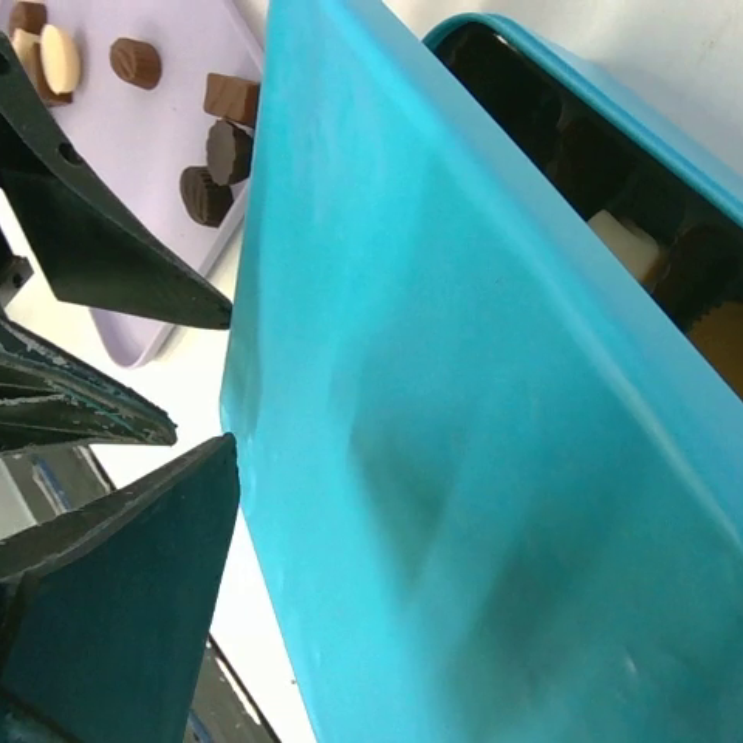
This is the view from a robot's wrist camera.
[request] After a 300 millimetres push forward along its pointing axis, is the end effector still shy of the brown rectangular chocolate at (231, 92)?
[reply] nope
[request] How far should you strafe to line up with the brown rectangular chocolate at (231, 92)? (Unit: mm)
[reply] left by 90 millimetres
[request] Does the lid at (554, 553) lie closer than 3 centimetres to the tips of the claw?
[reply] nope
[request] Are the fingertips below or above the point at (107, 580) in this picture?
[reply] above
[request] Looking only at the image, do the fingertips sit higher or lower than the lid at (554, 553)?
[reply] higher
